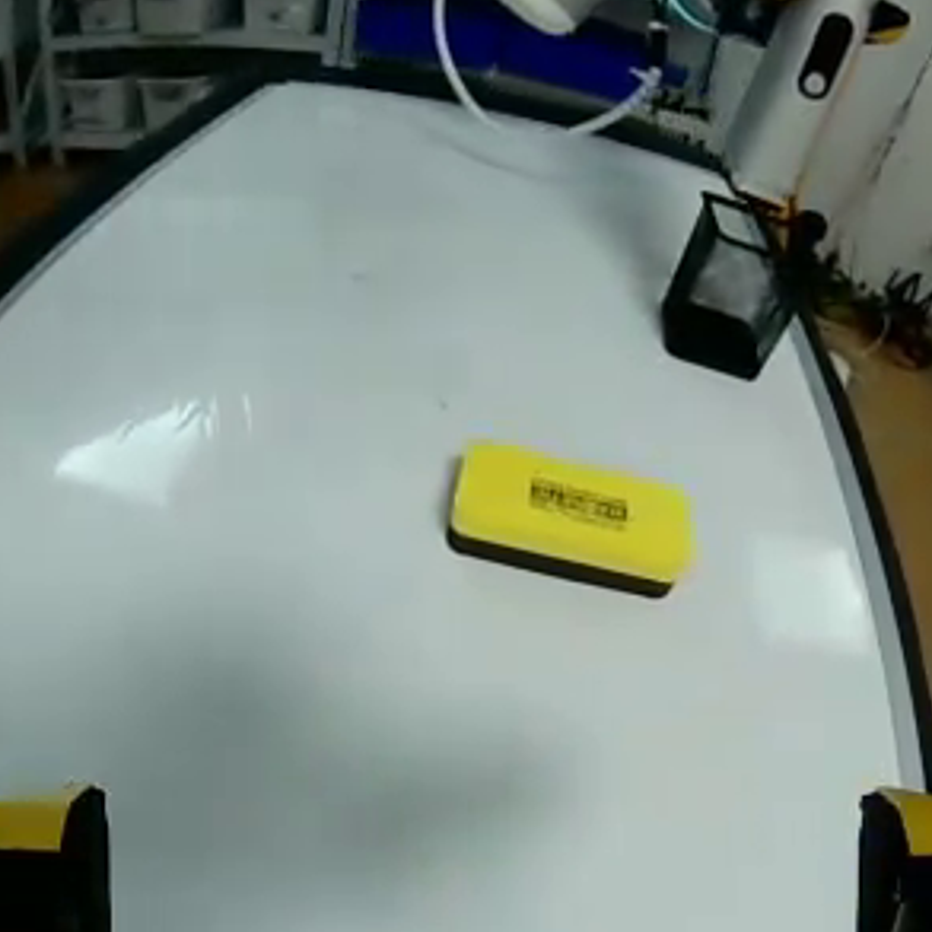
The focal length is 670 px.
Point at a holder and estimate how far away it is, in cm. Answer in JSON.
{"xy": [730, 291], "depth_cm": 39.1}
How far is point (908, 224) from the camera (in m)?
2.216
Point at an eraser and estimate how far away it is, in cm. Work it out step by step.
Location: (564, 520)
Endpoints: (453, 491), (691, 547)
Span in pixels = √((691 - 453)² + (547 - 491)²) = 244 px
Real span ≈ 11.0 cm
Distance = focal length · real span / span in pixels = 670 · 11.0 / 244 = 30.2 cm
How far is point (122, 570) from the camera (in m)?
0.262
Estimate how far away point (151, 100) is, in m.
1.815
